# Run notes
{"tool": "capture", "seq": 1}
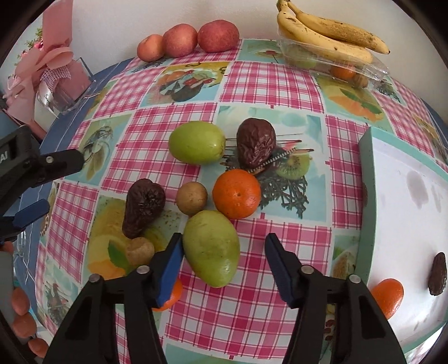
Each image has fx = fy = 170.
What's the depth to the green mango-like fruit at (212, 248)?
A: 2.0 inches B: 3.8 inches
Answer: B
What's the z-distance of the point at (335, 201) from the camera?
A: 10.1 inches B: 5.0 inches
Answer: B
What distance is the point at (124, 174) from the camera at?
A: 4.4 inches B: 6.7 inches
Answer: B
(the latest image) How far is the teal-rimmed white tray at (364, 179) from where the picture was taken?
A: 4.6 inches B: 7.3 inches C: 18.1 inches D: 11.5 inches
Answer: A
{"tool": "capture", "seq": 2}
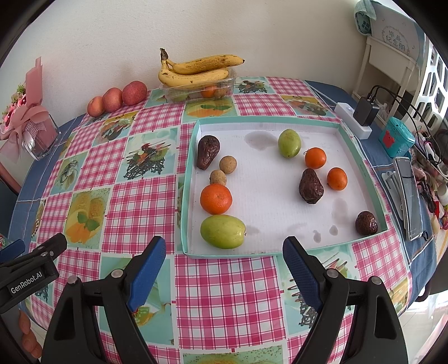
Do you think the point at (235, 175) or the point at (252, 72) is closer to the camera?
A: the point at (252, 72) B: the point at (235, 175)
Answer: B
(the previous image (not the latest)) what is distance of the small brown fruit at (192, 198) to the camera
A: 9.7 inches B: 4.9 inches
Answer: B
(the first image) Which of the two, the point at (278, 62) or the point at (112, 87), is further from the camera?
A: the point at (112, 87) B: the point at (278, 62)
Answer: A
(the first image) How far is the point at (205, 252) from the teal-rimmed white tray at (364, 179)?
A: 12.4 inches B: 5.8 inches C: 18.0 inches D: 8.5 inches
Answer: B
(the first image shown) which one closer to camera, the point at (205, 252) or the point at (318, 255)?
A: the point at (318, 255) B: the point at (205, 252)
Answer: B
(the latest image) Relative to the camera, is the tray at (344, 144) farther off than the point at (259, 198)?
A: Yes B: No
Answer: A
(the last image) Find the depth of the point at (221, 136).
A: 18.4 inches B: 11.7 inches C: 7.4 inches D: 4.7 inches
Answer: B
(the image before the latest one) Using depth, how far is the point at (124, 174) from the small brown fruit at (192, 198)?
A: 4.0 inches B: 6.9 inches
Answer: A
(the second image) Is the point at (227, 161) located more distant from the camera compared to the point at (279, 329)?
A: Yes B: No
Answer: A
